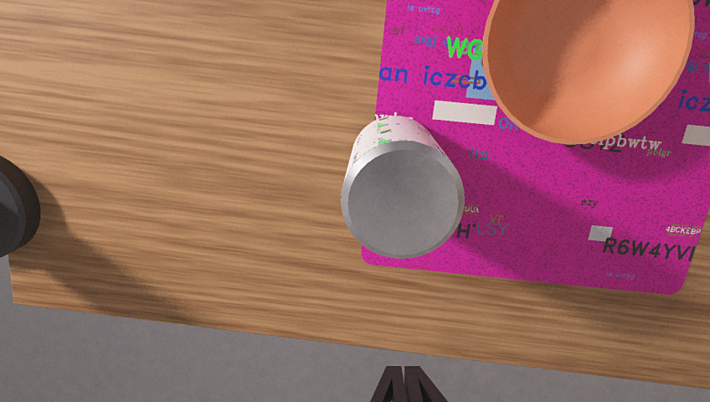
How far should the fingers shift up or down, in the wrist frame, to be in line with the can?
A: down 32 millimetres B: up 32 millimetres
B
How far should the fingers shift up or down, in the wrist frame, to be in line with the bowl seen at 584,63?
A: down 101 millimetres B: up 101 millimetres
B
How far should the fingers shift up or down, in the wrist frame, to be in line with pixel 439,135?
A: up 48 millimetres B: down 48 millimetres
A
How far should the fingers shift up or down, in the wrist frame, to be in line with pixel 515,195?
up 1 millimetre
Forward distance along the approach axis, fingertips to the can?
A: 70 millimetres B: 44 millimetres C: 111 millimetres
C
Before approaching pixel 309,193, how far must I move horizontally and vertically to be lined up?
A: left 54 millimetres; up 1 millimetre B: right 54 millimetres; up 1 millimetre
A
